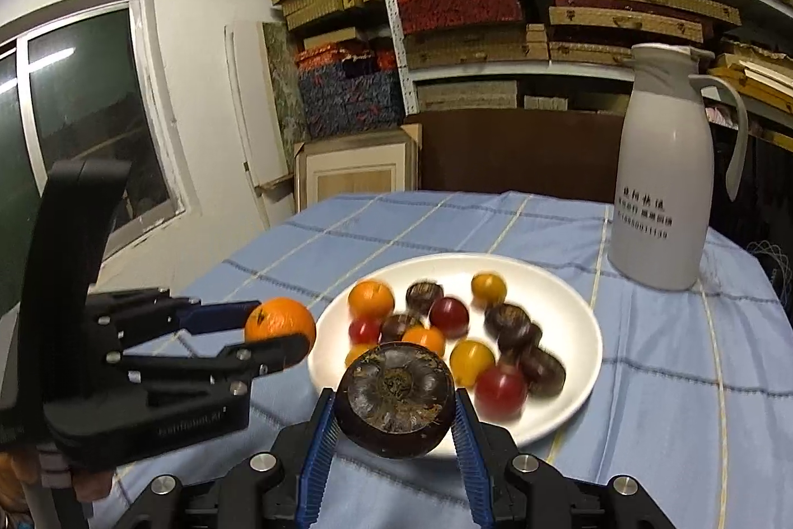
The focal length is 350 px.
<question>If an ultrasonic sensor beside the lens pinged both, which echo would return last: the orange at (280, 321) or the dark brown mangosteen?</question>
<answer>the orange</answer>
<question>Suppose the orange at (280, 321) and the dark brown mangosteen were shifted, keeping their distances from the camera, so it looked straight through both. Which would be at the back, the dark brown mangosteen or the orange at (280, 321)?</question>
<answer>the orange</answer>
